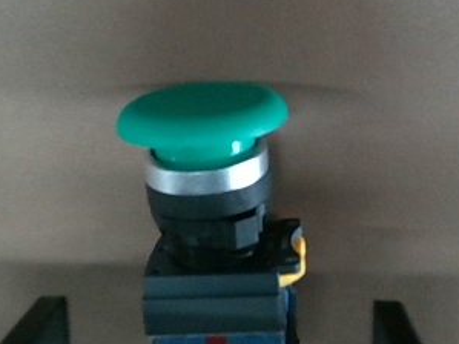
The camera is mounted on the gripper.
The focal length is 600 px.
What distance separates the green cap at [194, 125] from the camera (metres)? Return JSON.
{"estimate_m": 0.130}
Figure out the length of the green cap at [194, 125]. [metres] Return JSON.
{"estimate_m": 0.038}
